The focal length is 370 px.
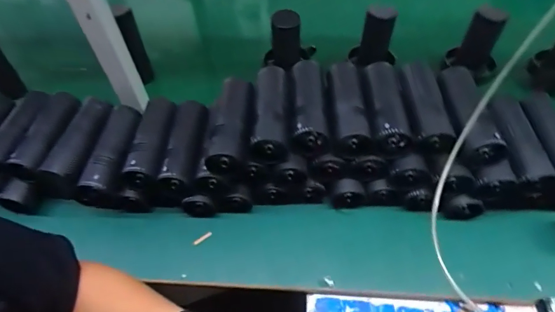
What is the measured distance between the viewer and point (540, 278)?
549 millimetres

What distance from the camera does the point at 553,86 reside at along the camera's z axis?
2.405 ft

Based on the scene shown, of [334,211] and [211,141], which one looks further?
[334,211]

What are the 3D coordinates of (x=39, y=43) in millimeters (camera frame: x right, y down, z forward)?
(-657, -310, 1018)

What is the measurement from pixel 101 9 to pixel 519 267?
0.723m

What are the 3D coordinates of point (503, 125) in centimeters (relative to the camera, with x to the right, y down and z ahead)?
(32.6, -4.4, 54.8)

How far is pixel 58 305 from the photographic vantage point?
343 millimetres

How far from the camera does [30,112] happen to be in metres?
0.655

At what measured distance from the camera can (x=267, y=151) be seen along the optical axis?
53.2 centimetres

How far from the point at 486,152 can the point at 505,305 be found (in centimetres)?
21.9

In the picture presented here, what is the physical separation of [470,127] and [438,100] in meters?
0.056

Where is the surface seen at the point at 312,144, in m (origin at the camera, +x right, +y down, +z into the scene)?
(0.051, -0.017, 0.548)

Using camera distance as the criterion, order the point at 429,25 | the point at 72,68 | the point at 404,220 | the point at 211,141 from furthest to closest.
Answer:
the point at 429,25, the point at 72,68, the point at 404,220, the point at 211,141

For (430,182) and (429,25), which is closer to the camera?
(430,182)

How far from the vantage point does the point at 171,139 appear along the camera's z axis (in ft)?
1.914

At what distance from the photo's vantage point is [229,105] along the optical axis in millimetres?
585

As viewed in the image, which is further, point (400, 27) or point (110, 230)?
point (400, 27)

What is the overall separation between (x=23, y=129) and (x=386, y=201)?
0.625 meters

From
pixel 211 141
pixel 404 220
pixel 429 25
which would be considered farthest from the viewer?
pixel 429 25

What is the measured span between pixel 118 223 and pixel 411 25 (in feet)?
2.888

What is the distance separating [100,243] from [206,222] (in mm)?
166

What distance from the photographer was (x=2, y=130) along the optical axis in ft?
2.092

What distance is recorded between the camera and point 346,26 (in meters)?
1.194
